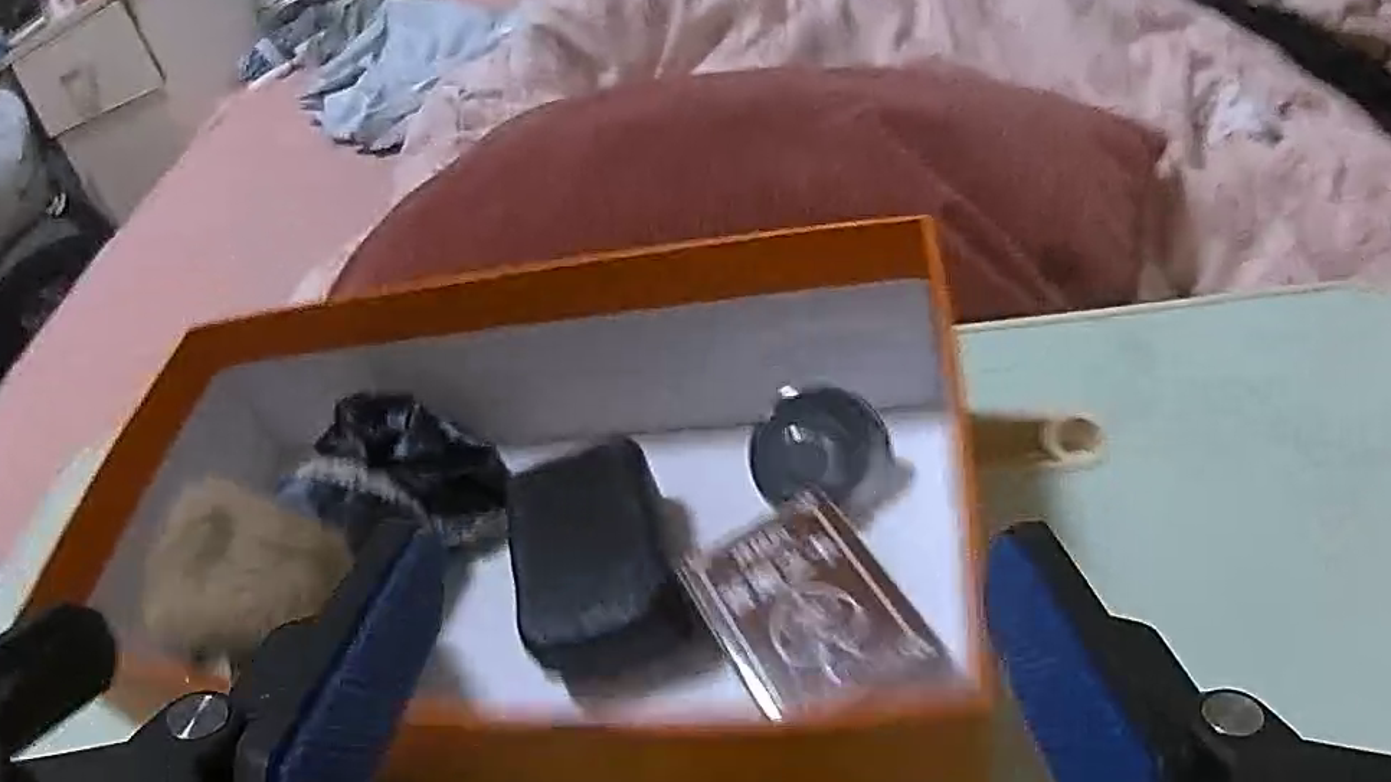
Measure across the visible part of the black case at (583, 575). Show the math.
Actual span: about 4.2 cm
Opposite edges: (515, 594), (685, 547)
Span in the image = sqrt((685 - 515)^2 + (594 - 547)^2) = 176 px
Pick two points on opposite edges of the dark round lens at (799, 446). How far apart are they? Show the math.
Actual span: about 3.4 cm
Opposite edges: (751, 446), (884, 448)
Span in the image = sqrt((884 - 751)^2 + (448 - 446)^2) = 133 px
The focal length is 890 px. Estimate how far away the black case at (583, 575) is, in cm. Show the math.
Depth = focal length * actual span / span in the image = 890 * 4.2 / 176 = 21.2 cm
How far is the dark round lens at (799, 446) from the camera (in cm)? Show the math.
Depth = focal length * actual span / span in the image = 890 * 3.4 / 133 = 22.8 cm
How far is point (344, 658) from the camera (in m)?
0.078
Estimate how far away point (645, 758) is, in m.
0.135
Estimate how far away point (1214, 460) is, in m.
0.204
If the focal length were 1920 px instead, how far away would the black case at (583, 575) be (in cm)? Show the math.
Depth = focal length * actual span / span in the image = 1920 * 4.2 / 176 = 45.8 cm
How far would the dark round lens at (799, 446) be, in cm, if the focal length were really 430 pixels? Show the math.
Depth = focal length * actual span / span in the image = 430 * 3.4 / 133 = 11.0 cm
